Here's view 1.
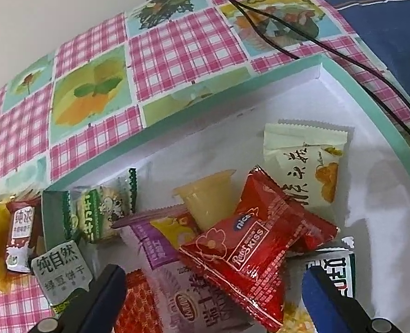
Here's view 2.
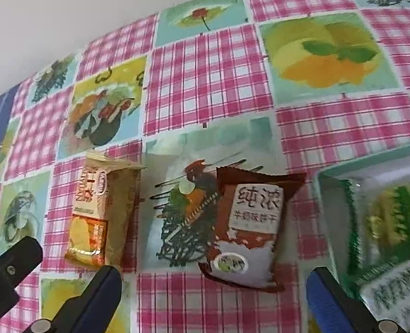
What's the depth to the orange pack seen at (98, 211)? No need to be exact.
~20 cm
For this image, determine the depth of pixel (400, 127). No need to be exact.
~19 cm
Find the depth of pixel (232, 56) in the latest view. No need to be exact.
~27 cm
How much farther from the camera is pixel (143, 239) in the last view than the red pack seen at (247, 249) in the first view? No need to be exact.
8 cm
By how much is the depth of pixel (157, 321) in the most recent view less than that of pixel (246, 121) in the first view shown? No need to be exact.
6 cm
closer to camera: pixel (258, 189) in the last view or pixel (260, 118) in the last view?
Pixel (258, 189) in the last view
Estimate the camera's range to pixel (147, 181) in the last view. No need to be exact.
~24 cm
